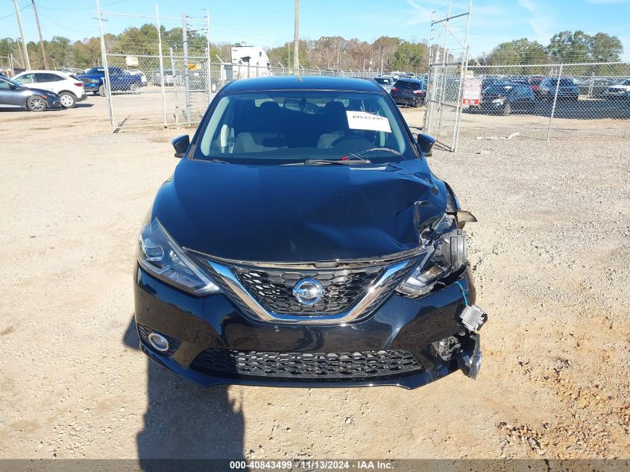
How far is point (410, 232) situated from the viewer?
7.48ft

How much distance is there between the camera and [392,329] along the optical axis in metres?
2.11

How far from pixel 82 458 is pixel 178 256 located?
3.61 feet

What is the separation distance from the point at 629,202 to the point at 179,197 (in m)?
6.71

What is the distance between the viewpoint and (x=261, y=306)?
2062 millimetres

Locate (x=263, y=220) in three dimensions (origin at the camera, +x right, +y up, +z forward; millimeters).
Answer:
(-261, 80, 2318)

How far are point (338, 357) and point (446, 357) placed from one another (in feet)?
1.92

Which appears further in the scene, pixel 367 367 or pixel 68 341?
pixel 68 341

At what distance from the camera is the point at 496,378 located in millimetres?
2859

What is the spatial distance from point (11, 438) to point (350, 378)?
5.79 ft

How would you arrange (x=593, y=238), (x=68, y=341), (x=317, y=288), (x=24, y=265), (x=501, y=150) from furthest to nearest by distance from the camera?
1. (x=501, y=150)
2. (x=593, y=238)
3. (x=24, y=265)
4. (x=68, y=341)
5. (x=317, y=288)

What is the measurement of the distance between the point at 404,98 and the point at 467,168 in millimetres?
16491

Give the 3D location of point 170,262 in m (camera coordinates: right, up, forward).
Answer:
(-0.71, -0.13, 2.24)

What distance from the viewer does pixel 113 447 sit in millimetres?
2297

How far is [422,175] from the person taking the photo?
3.02 meters

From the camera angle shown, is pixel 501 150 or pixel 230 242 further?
pixel 501 150

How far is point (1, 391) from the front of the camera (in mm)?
2682

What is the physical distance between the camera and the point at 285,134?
11.3ft

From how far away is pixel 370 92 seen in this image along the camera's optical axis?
3.94 m

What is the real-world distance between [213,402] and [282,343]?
84 cm

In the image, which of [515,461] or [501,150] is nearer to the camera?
[515,461]

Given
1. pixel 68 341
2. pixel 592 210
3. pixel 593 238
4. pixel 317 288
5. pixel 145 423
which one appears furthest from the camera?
pixel 592 210

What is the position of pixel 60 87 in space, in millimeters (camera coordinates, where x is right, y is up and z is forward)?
(-11601, 6750, 20750)
